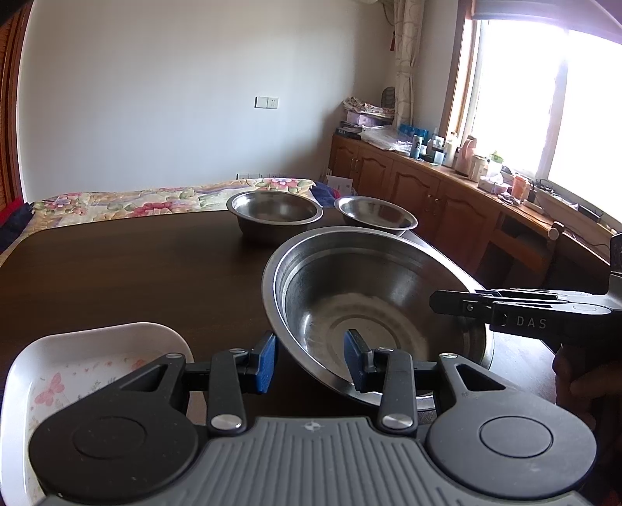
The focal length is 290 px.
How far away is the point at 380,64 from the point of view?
76.56 inches

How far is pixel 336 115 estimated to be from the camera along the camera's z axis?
6.855 ft

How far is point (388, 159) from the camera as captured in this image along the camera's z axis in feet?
5.528

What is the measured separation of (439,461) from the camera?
0.046 metres

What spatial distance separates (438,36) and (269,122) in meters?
1.441

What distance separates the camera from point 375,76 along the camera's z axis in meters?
1.998

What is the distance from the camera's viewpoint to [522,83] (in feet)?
3.784

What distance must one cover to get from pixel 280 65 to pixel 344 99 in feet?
1.957

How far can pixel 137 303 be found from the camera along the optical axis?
0.781 ft

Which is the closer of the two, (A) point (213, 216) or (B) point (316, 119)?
(A) point (213, 216)

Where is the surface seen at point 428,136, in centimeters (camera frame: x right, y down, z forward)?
(78.2, -93.4, 174.6)

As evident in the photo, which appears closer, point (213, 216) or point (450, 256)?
point (213, 216)

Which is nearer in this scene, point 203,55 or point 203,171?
point 203,55

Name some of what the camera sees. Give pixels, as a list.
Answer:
- window (544, 97)

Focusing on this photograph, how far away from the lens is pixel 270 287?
0.180m

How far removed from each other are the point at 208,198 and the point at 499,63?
196.7 cm

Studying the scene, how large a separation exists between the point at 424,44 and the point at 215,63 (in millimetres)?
1508

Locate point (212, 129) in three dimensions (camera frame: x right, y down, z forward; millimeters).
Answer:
(-725, -998, 1776)
